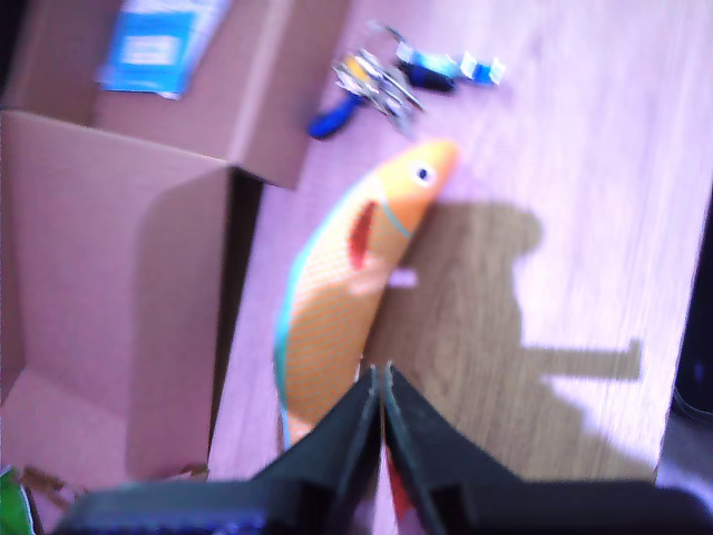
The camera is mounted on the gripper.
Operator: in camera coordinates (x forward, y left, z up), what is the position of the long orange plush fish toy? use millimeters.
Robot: (265, 15, 2)
